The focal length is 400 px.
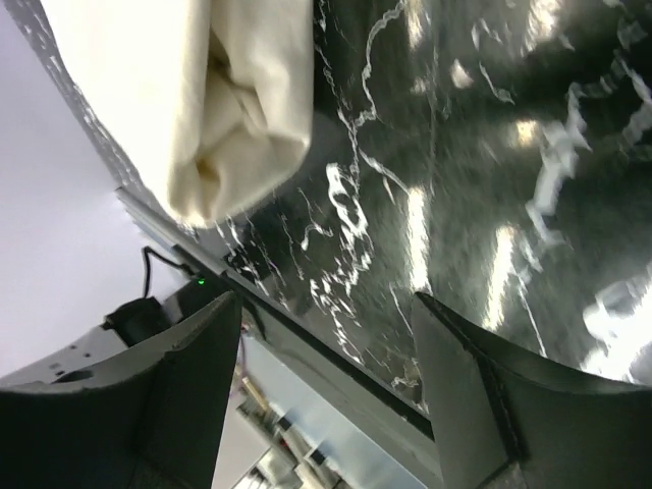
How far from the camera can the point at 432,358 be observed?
4.70 inches

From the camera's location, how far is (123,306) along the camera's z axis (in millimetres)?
477

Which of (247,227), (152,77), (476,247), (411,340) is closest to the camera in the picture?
(152,77)

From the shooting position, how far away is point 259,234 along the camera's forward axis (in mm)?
330

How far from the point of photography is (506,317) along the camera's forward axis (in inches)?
6.86

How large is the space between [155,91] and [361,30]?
7.4cm

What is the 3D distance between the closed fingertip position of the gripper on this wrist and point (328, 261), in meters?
0.119

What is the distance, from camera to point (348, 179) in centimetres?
19.7

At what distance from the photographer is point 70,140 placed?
1.988 feet

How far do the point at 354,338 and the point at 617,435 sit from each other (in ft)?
0.898

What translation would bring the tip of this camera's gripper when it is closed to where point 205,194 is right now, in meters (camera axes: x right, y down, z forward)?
(-0.048, -0.041, 0.010)

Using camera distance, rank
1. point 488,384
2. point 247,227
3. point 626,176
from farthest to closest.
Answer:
point 247,227, point 626,176, point 488,384

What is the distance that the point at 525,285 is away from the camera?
0.156 metres

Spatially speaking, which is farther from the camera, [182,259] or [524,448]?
[182,259]

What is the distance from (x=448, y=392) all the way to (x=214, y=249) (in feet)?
1.293

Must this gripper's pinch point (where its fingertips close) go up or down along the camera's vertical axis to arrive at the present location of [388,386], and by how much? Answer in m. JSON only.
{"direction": "down", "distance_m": 0.094}

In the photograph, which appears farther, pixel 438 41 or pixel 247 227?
pixel 247 227

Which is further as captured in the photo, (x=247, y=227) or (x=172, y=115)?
(x=247, y=227)

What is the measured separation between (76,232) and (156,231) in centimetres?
15.8

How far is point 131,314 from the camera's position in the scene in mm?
468

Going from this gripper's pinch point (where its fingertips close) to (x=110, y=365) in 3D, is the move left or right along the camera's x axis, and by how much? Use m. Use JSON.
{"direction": "left", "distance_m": 0.044}

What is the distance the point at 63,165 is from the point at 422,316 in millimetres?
675

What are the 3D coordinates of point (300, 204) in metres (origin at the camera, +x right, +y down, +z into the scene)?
(-0.019, -0.028, 0.248)

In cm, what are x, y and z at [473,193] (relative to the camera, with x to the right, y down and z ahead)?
(5.3, -2.1, 14.7)

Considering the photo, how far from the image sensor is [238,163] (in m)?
0.166

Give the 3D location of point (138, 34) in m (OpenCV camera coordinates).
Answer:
(-0.064, -0.072, 0.132)

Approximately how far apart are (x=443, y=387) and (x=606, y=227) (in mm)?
69
